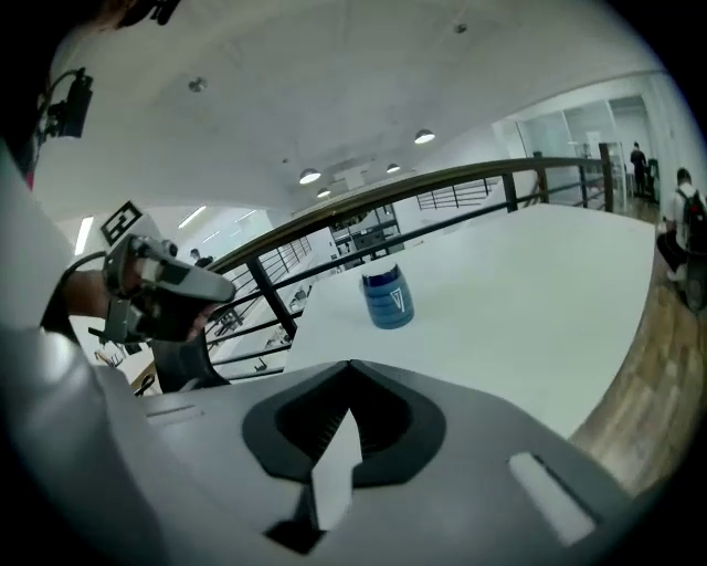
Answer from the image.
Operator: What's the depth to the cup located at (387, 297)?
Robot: Around 23.3 centimetres.
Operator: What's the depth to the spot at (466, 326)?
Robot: Around 20.4 centimetres.
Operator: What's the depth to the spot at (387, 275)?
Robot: Around 22.7 centimetres.
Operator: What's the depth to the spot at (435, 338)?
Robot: Around 21.0 centimetres.
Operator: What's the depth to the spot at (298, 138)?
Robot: Around 298.7 centimetres.
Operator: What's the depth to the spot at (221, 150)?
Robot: Around 204.9 centimetres.
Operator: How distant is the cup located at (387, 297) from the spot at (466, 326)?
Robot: Estimated: 12.2 centimetres.
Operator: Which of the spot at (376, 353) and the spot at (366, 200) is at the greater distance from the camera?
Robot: It would be the spot at (366, 200).
